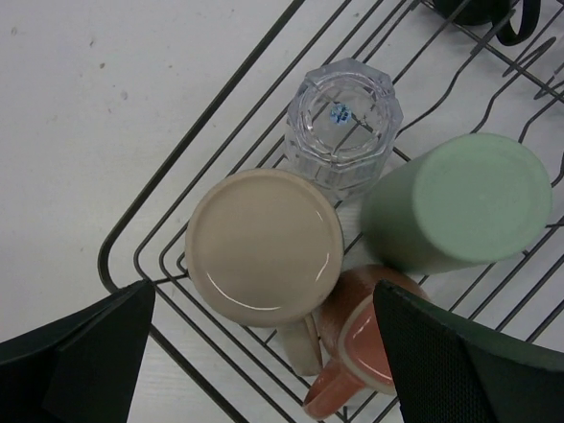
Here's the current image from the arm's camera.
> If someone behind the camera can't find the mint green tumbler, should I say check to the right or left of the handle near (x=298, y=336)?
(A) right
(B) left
A
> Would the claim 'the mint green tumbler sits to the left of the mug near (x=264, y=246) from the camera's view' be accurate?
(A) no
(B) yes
A
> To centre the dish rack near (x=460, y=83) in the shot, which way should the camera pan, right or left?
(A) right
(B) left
A
